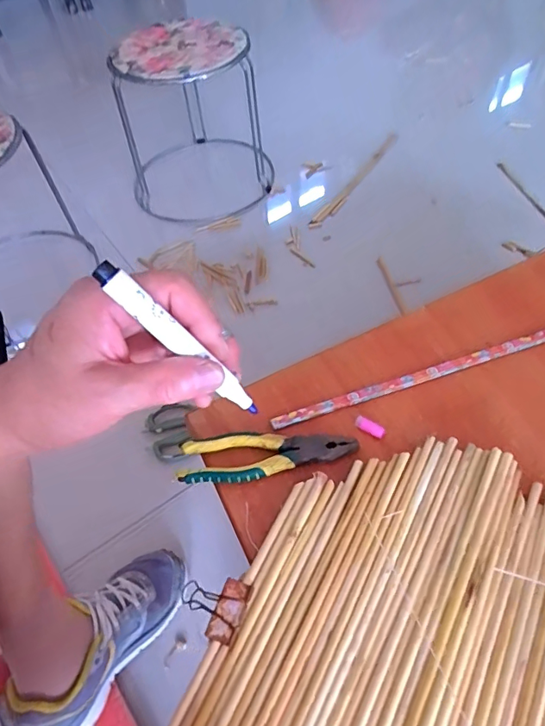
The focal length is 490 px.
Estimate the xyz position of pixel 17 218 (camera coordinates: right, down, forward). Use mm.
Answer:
(-588, -333, 1129)

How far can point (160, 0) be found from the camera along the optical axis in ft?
7.594

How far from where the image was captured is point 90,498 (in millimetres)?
773

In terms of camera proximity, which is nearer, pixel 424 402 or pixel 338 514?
pixel 338 514

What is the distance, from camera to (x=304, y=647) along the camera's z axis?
0.406 metres

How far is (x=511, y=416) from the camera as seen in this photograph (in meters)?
0.539

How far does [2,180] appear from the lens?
3.274 ft

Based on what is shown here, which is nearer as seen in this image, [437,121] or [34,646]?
[34,646]

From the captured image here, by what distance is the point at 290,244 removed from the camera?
1082 millimetres

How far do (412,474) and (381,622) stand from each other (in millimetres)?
138

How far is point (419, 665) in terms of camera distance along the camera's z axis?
39.8 centimetres

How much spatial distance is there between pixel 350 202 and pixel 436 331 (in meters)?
0.630

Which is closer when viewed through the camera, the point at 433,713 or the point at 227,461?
the point at 433,713

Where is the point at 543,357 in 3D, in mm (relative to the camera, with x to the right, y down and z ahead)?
(323, -7, 582)

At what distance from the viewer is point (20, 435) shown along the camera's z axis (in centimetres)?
22.8

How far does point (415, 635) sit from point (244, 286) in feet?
2.454

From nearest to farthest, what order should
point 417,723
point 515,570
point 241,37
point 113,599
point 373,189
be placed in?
1. point 417,723
2. point 515,570
3. point 113,599
4. point 241,37
5. point 373,189

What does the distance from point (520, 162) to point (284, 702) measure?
1.279 metres

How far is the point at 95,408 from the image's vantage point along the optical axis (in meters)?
0.220

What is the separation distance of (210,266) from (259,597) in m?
0.786

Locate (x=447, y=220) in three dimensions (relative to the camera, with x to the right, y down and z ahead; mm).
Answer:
(392, -319, 1094)

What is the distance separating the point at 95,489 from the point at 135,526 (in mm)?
98

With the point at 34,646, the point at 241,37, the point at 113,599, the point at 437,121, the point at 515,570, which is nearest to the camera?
the point at 515,570
